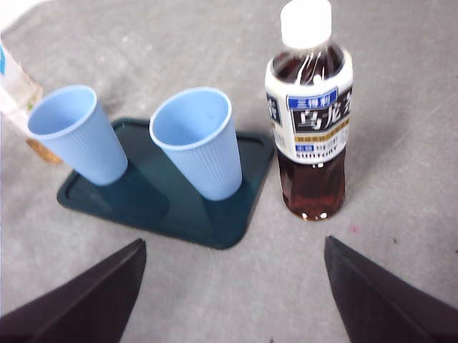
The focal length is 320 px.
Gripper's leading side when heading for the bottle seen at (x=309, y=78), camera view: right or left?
right
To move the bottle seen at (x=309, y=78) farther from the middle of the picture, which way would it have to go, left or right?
right
